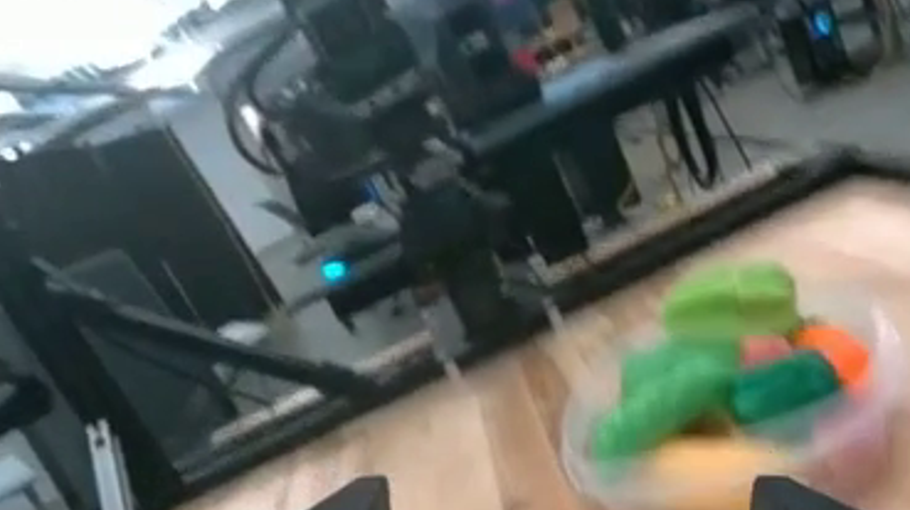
Prompt: the green toy vegetable at (731, 301) how wide
Use m.
Response: 0.040 m.

Prompt: real length of the green toy vegetable at (731, 301) (m)?
Response: 0.072 m.

Prompt: Need depth of the green toy vegetable at (731, 301) from the camera. Use m.
Response: 0.438 m.

